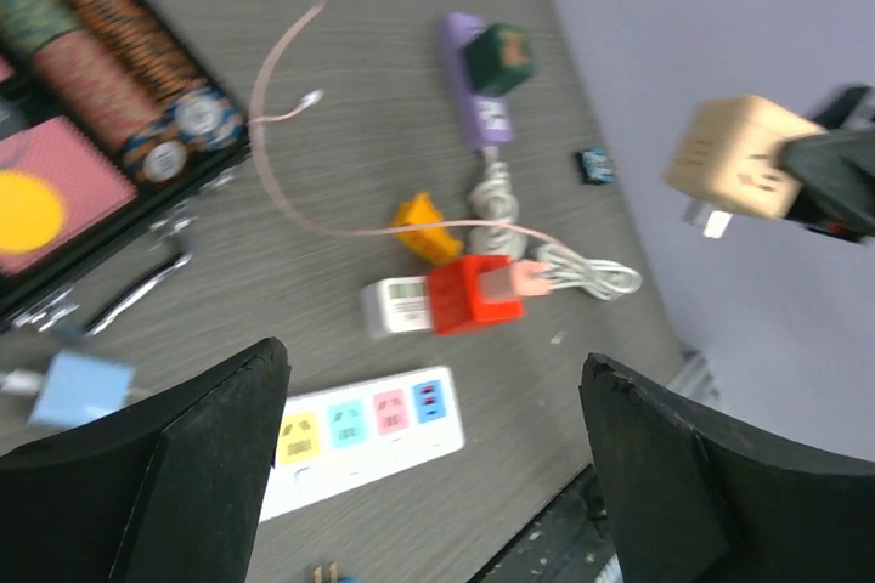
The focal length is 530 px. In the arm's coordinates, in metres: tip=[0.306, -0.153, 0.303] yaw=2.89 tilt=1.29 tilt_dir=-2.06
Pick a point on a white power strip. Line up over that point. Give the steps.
White power strip: at (365, 430)
Where the gripper would land: (180, 425)
Gap right in the image ≈ 0.131 m
Gap up in the image ≈ 0.001 m
Image right, in the arm's axes = (cos(yaw), sin(yaw)) = (cos(2.89), sin(2.89)) = (-0.969, 0.249)
Image up, in the arm's axes = (-sin(yaw), cos(yaw)) = (-0.249, -0.969)
Move = gap right × image right + gap up × image up = 0.131 × (-0.969, 0.249) + 0.001 × (-0.249, -0.969) = (-0.127, 0.032) m
New position = tip + move = (0.306, -0.153) + (-0.127, 0.032) = (0.179, -0.121) m
Length of the move = √((-0.127)² + 0.032²) = 0.131 m
Lined up to begin with (within 0.02 m)? 0.131 ≥ 0.02, so no
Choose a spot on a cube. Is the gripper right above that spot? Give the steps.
Cube: at (723, 169)
Where the gripper would land: (180, 425)
Gap right in the image ≈ 0.193 m
Gap up in the image ≈ 0.129 m
Image right, in the arm's axes = (cos(yaw), sin(yaw)) = (cos(2.89), sin(2.89)) = (-0.969, 0.249)
Image up, in the arm's axes = (-sin(yaw), cos(yaw)) = (-0.249, -0.969)
Move = gap right × image right + gap up × image up = 0.193 × (-0.969, 0.249) + 0.129 × (-0.249, -0.969) = (-0.219, -0.077) m
New position = tip + move = (0.306, -0.153) + (-0.219, -0.077) = (0.087, -0.230) m
Length of the move = √((-0.219)² + (-0.077)²) = 0.232 m
Lined up (within 0.02 m)? 0.232 ≥ 0.02, so no
